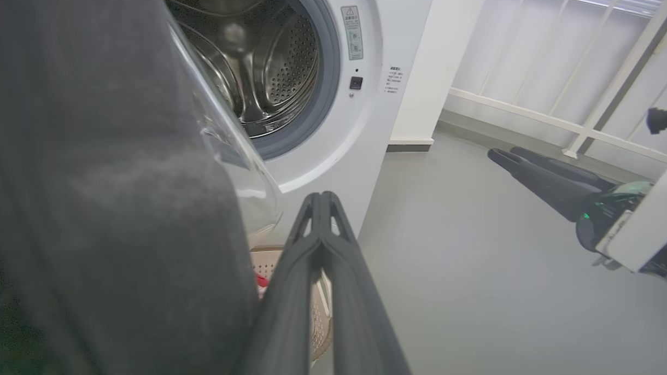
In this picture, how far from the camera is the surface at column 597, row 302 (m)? 0.782 metres
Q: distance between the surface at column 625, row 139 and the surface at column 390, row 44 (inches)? 86.9 inches
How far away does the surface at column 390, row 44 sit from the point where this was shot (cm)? 44.3 centimetres
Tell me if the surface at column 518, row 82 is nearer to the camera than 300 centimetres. Yes
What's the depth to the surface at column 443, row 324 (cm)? 65.6 centimetres
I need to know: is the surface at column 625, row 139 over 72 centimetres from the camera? Yes
